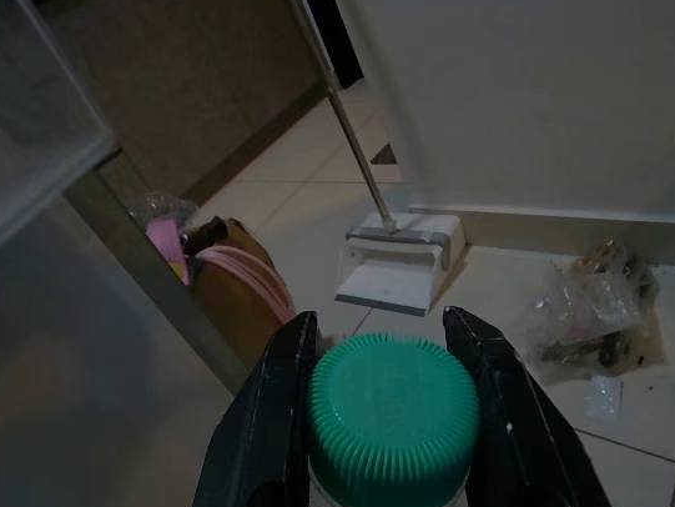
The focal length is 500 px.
Query: Depth of the green cap located at (392, 423) from the viewer?
[a] 4.8 centimeters
[b] 7.2 centimeters
Result: b
Query: Depth of the spot at (453, 324) from the viewer?
[a] 24.4 centimeters
[b] 15.7 centimeters
[c] 6.5 centimeters
[d] 10.1 centimeters
Result: d
Query: Depth of the spot at (256, 276) from the viewer?
[a] 37.1 centimeters
[b] 73.1 centimeters
Result: b
Query: Depth of the spot at (437, 280) from the viewer?
[a] 92.6 centimeters
[b] 404.5 centimeters
[c] 193.6 centimeters
Result: a
Query: Depth of the spot at (412, 290) from the viewer?
[a] 150.4 centimeters
[b] 93.7 centimeters
Result: b
Query: Depth of the spot at (337, 264) from the viewer?
[a] 440.5 centimeters
[b] 177.2 centimeters
[c] 112.4 centimeters
[d] 279.4 centimeters
Result: c
Query: Measure the green cap located at (392, 423) to the spot at (337, 264), straight line.
[a] 105.2 centimeters
[b] 213.3 centimeters
Result: a
